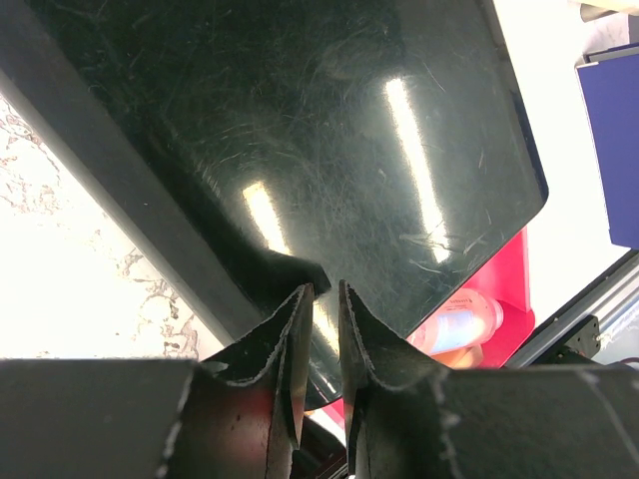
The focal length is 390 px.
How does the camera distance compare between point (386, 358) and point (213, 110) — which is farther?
point (213, 110)

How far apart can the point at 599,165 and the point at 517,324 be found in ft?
1.157

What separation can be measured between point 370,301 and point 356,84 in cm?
8.9

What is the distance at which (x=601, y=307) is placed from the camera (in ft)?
1.980

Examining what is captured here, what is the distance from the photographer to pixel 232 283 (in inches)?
5.83

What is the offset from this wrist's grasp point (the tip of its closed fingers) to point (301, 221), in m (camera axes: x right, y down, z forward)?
(-0.008, -0.026, 0.001)

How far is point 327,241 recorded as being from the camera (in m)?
0.156

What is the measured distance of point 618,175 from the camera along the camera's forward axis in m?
0.515

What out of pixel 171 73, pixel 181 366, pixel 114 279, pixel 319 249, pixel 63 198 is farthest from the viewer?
pixel 114 279

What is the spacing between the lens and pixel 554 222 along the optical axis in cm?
51.5

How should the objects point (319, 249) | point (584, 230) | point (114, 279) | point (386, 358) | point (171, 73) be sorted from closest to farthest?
point (386, 358), point (171, 73), point (319, 249), point (114, 279), point (584, 230)

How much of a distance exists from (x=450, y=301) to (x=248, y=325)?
0.466 ft

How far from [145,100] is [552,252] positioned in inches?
21.56

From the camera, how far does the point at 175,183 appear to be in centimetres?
13.2

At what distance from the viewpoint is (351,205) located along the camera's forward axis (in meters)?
0.158

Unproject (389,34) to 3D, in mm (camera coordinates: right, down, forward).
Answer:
(25, -81, 152)

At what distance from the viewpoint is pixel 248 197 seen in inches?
5.53

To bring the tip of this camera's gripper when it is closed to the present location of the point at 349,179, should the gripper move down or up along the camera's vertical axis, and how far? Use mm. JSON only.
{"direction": "up", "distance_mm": 43}

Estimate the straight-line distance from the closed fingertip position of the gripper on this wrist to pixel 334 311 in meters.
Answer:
0.018

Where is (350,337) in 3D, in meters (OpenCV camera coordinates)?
(0.006, 0.024, 0.097)

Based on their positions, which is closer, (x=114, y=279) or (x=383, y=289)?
(x=383, y=289)

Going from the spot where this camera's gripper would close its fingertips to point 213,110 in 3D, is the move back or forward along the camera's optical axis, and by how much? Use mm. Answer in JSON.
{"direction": "back", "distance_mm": 19}

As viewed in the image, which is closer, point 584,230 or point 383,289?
point 383,289

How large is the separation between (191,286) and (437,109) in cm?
12.6

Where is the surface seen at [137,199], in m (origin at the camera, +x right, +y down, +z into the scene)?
(-0.065, -0.015, 0.135)

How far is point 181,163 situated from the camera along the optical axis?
131 mm

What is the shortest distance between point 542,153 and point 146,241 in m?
0.481
